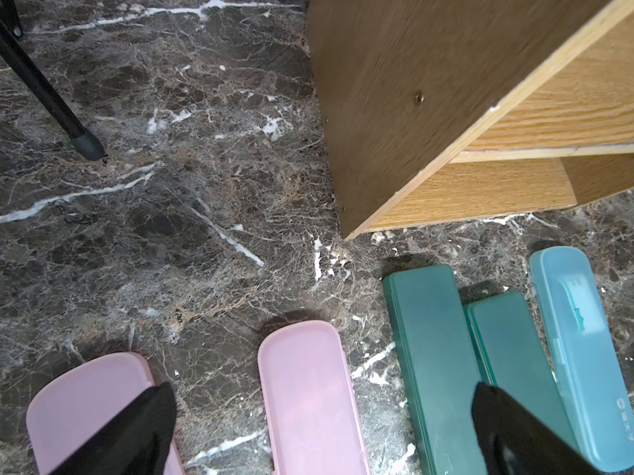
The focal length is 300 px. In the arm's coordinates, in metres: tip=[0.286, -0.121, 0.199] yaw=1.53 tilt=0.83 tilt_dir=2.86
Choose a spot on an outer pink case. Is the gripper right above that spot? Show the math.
Outer pink case: at (323, 474)
Spot straight below the gripper: (278, 362)
Error right in the image ≈ 0.040 m
Error up in the image ≈ -0.078 m
Image right, in the arm's axes = (cos(yaw), sin(yaw)) = (cos(1.53), sin(1.53)) = (0.041, 0.999)
Image up, in the arm's axes = (-sin(yaw), cos(yaw)) = (-0.999, 0.041)
Move = error right * image right + error up * image up = 0.040 * (0.041, 0.999) + (-0.078) * (-0.999, 0.041) = (0.080, 0.037) m
Target = tip + move = (0.286, -0.121) + (0.080, 0.037) = (0.366, -0.084) m
Distance to move = sqrt(0.080^2 + 0.037^2) = 0.088 m
Lined up (within 0.02 m)? 0.088 >= 0.02, so no
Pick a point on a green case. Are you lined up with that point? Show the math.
Green case: at (432, 337)
Spot straight below the gripper: (278, 362)
Error right in the image ≈ 0.141 m
Error up in the image ≈ 0.018 m
Image right, in the arm's axes = (cos(yaw), sin(yaw)) = (cos(1.53), sin(1.53)) = (0.041, 0.999)
Image up, in the arm's axes = (-sin(yaw), cos(yaw)) = (-0.999, 0.041)
Move = error right * image right + error up * image up = 0.141 * (0.041, 0.999) + 0.018 * (-0.999, 0.041) = (-0.012, 0.142) m
Target = tip + move = (0.286, -0.121) + (-0.012, 0.142) = (0.274, 0.021) m
Distance to move = sqrt((-0.012)^2 + 0.142^2) = 0.143 m
Lined up (within 0.02 m)? 0.143 >= 0.02, so no
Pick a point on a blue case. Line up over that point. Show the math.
Blue case: at (592, 386)
Spot straight below the gripper: (278, 362)
Error right in the image ≈ 0.327 m
Error up in the image ≈ -0.028 m
Image right, in the arm's axes = (cos(yaw), sin(yaw)) = (cos(1.53), sin(1.53)) = (0.041, 0.999)
Image up, in the arm's axes = (-sin(yaw), cos(yaw)) = (-0.999, 0.041)
Move = error right * image right + error up * image up = 0.327 * (0.041, 0.999) + (-0.028) * (-0.999, 0.041) = (0.041, 0.326) m
Target = tip + move = (0.286, -0.121) + (0.041, 0.326) = (0.327, 0.205) m
Distance to move = sqrt(0.041^2 + 0.326^2) = 0.329 m
Lined up before the move (within 0.02 m)? 0.329 >= 0.02, so no
